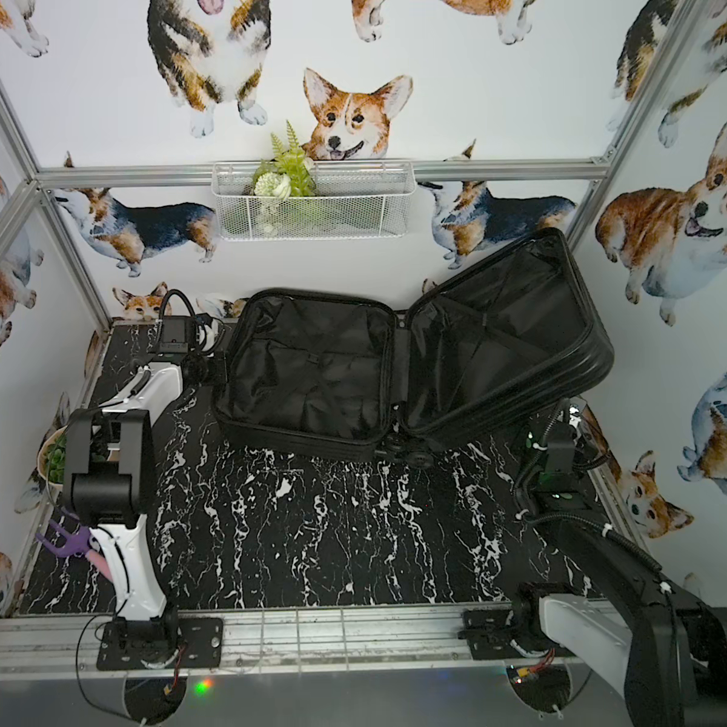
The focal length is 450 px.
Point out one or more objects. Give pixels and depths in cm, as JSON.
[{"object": "white wire mesh basket", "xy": [248, 209], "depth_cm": 87.6}]
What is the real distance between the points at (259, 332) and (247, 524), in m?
0.48
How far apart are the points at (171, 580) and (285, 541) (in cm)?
21.5
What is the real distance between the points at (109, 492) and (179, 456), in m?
0.46
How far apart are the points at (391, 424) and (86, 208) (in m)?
0.82
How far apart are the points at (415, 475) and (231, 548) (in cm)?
39.8
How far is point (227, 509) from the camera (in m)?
0.91
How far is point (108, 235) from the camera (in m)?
1.08
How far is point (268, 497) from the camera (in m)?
0.92
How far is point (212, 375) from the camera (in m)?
0.91
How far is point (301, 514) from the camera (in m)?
0.90
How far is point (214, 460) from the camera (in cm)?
97.5
